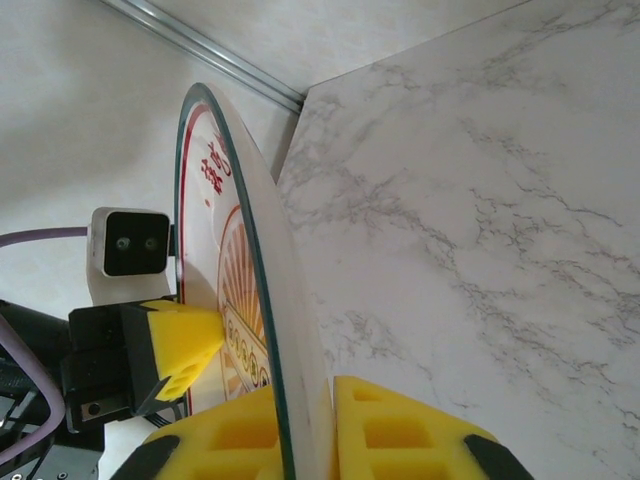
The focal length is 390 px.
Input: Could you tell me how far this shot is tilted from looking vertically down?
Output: about 57 degrees
